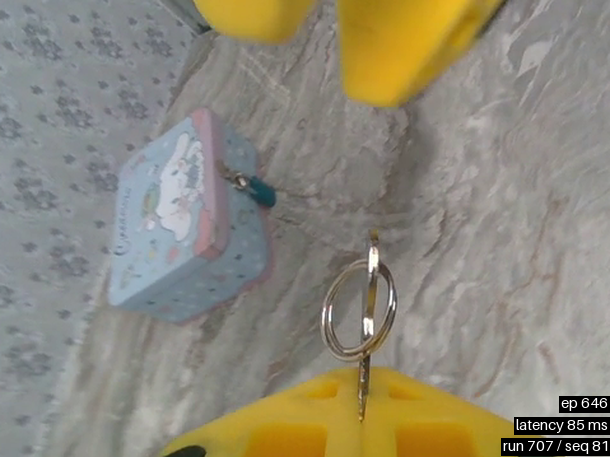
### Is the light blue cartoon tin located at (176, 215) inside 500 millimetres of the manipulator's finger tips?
Yes

